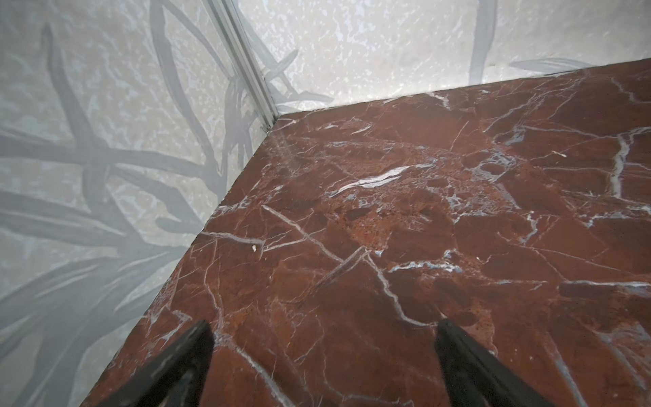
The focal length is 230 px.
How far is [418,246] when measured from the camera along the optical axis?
0.671ft

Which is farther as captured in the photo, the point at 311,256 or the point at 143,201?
the point at 143,201

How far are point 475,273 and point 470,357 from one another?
12.6 centimetres

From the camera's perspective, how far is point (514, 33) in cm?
31.9

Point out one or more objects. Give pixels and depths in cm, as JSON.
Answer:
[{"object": "red marble table", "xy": [422, 211], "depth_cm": 22.6}]

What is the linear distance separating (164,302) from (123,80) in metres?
0.25

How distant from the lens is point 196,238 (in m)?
0.30

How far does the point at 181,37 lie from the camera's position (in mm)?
341

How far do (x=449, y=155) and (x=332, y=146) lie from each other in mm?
159

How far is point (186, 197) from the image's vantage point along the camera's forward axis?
353mm

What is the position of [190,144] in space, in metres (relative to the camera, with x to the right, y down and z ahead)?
(-0.210, -0.084, 0.356)

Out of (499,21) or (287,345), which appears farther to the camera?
(499,21)

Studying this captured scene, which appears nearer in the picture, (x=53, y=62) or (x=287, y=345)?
(x=287, y=345)

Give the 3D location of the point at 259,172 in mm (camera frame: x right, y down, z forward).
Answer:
(-101, -44, 356)

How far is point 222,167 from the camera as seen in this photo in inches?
16.29

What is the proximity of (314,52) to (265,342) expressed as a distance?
42.1cm

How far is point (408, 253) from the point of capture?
202mm

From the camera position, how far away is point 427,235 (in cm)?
20.8
